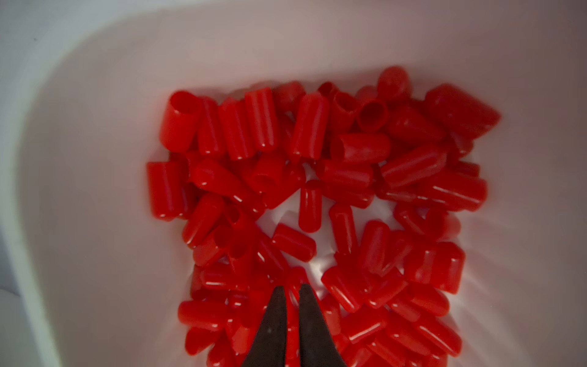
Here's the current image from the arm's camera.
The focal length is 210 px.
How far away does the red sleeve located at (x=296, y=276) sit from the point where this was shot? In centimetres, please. 10.9 cm
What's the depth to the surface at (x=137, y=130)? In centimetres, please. 7.2 cm
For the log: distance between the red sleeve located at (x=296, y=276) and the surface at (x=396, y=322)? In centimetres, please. 5.9 cm
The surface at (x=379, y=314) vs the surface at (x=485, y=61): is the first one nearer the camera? no
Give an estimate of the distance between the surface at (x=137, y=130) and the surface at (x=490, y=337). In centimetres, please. 16.7 cm
